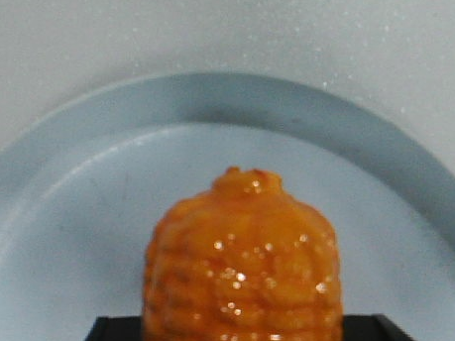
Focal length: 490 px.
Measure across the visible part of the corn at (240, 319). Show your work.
True size ~ 4.0 cm
Opposite edges: (143, 319), (341, 319)
Size in the image = 341 - 143 = 198 px
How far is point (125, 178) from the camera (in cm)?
15.6
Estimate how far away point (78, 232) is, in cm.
15.8
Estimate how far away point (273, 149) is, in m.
0.154
